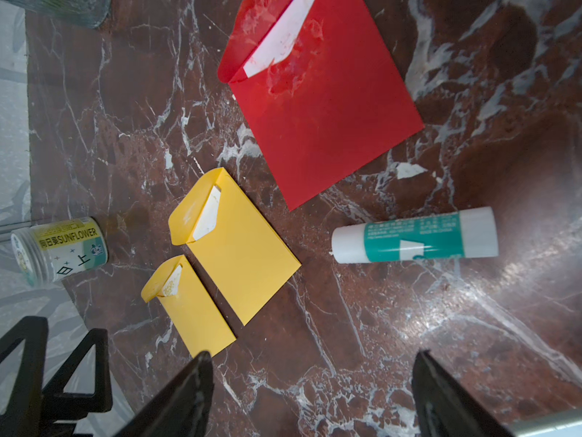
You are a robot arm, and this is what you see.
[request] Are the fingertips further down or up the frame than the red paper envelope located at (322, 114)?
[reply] down
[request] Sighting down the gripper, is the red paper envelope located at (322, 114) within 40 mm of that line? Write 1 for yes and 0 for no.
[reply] 0
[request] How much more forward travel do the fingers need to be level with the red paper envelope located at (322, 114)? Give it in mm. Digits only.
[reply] 116
